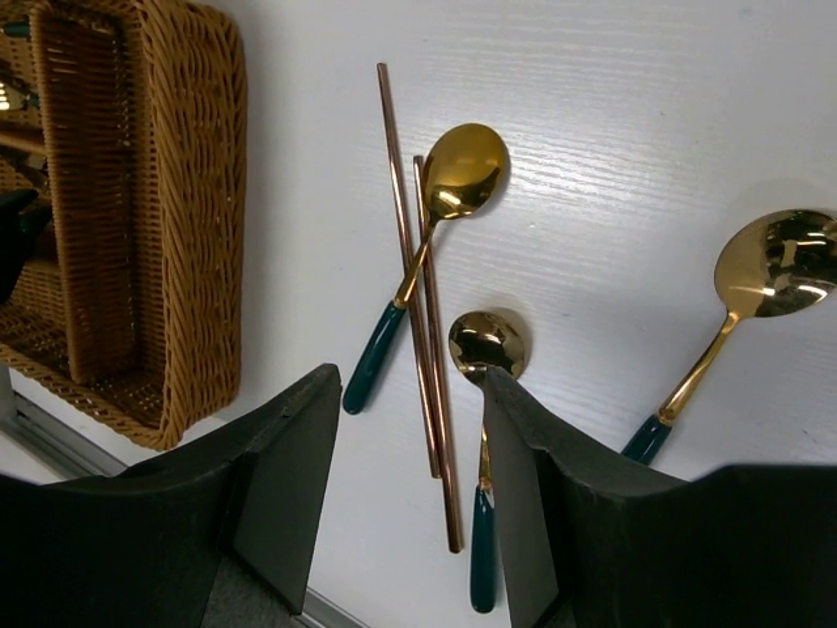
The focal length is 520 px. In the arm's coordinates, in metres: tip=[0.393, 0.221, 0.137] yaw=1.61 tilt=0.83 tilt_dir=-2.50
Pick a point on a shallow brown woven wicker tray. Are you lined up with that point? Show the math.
Shallow brown woven wicker tray: at (173, 275)
Spot straight below the gripper: (547, 305)
Gap right in the picture ≈ -0.199 m
Gap up in the picture ≈ 0.007 m
Picture right, in the arm's axes = (cos(yaw), sin(yaw)) = (cos(1.61), sin(1.61)) = (-0.039, 0.999)
Picture up, in the arm's axes = (-sin(yaw), cos(yaw)) = (-0.999, -0.039)
Move = gap right * picture right + gap up * picture up = -0.199 * (-0.039, 0.999) + 0.007 * (-0.999, -0.039) = (0.001, -0.199) m
New position = tip + move = (0.393, 0.221) + (0.001, -0.199) = (0.394, 0.022) m
Distance to move = sqrt(0.001^2 + (-0.199)^2) = 0.199 m
Lined up (within 0.02 m)? 0.199 >= 0.02, so no
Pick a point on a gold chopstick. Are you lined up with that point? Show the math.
Gold chopstick: at (396, 169)
Spot straight below the gripper: (547, 305)
Gap right in the picture ≈ -0.085 m
Gap up in the picture ≈ 0.064 m
Picture right, in the arm's axes = (cos(yaw), sin(yaw)) = (cos(1.61), sin(1.61)) = (-0.039, 0.999)
Picture up, in the arm's axes = (-sin(yaw), cos(yaw)) = (-0.999, -0.039)
Move = gap right * picture right + gap up * picture up = -0.085 * (-0.039, 0.999) + 0.064 * (-0.999, -0.039) = (-0.061, -0.087) m
New position = tip + move = (0.393, 0.221) + (-0.061, -0.087) = (0.332, 0.134) m
Distance to move = sqrt((-0.061)^2 + (-0.087)^2) = 0.106 m
Lined up (within 0.02 m)? 0.106 >= 0.02, so no
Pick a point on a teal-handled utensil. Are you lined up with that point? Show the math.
Teal-handled utensil: at (466, 164)
Spot straight below the gripper: (547, 305)
Gap right in the picture ≈ -0.041 m
Gap up in the picture ≈ 0.066 m
Picture right, in the arm's axes = (cos(yaw), sin(yaw)) = (cos(1.61), sin(1.61)) = (-0.039, 0.999)
Picture up, in the arm's axes = (-sin(yaw), cos(yaw)) = (-0.999, -0.039)
Move = gap right * picture right + gap up * picture up = -0.041 * (-0.039, 0.999) + 0.066 * (-0.999, -0.039) = (-0.064, -0.044) m
New position = tip + move = (0.393, 0.221) + (-0.064, -0.044) = (0.329, 0.177) m
Distance to move = sqrt((-0.064)^2 + (-0.044)^2) = 0.078 m
Lined up (within 0.02 m)? 0.078 >= 0.02, so no
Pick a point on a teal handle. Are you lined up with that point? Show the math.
Teal handle: at (370, 363)
Spot straight below the gripper: (547, 305)
Gap right in the picture ≈ -0.100 m
Gap up in the picture ≈ -0.043 m
Picture right, in the arm's axes = (cos(yaw), sin(yaw)) = (cos(1.61), sin(1.61)) = (-0.039, 0.999)
Picture up, in the arm's axes = (-sin(yaw), cos(yaw)) = (-0.999, -0.039)
Move = gap right * picture right + gap up * picture up = -0.100 * (-0.039, 0.999) + (-0.043) * (-0.999, -0.039) = (0.047, -0.098) m
New position = tip + move = (0.393, 0.221) + (0.047, -0.098) = (0.440, 0.123) m
Distance to move = sqrt(0.047^2 + (-0.098)^2) = 0.109 m
Lined up (within 0.02 m)? 0.109 >= 0.02, so no
